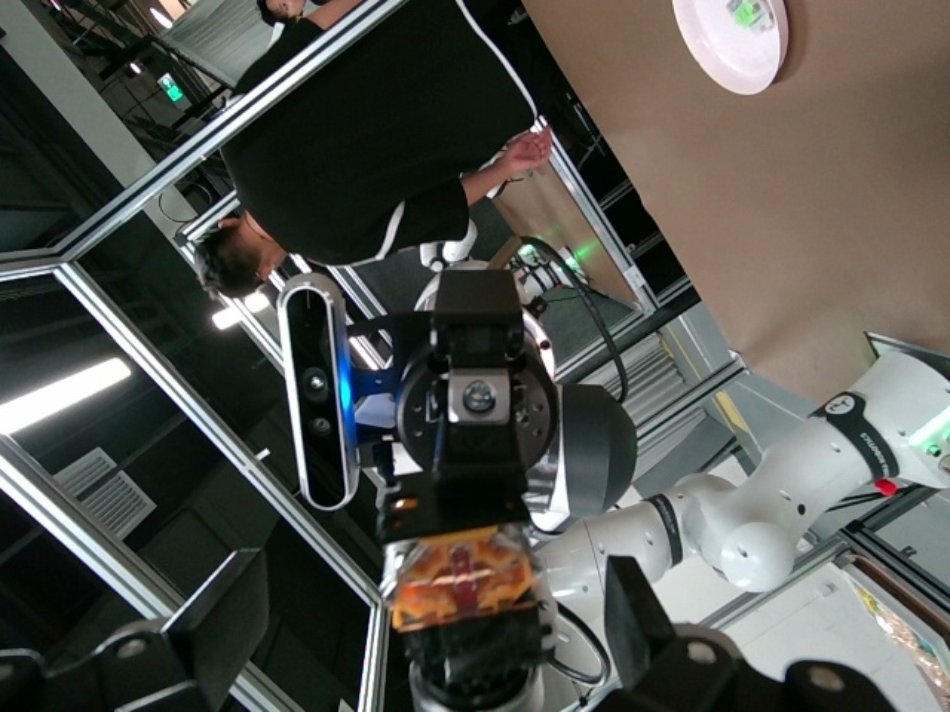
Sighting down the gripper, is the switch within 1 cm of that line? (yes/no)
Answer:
No
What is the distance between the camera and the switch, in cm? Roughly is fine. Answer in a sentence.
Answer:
The camera is 20 cm from the switch.
